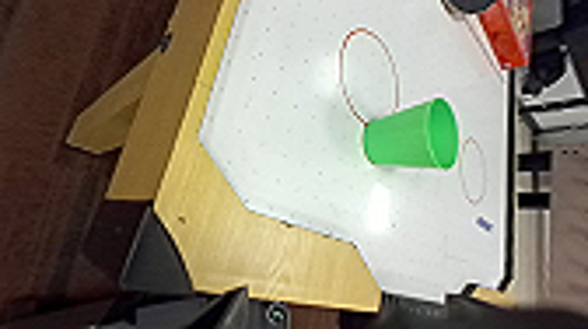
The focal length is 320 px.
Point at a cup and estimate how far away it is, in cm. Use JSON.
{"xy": [414, 138], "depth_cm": 31.4}
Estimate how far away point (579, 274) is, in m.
1.549
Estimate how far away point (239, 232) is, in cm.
23.7
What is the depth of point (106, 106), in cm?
54.1
